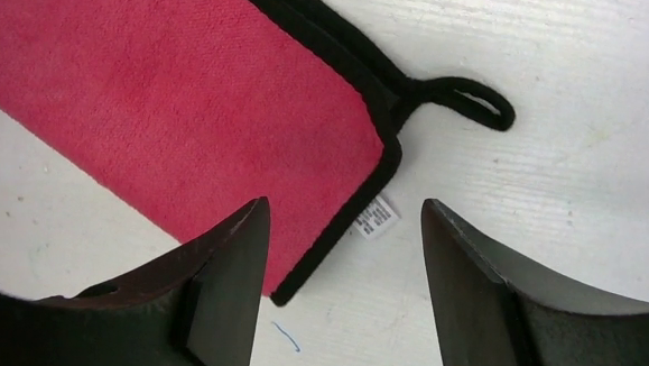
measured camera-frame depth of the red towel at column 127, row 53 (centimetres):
23
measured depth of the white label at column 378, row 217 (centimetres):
23
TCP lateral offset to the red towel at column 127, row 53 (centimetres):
left: 11
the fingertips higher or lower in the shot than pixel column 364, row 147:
lower
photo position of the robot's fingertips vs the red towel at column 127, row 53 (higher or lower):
lower
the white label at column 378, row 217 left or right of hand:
right
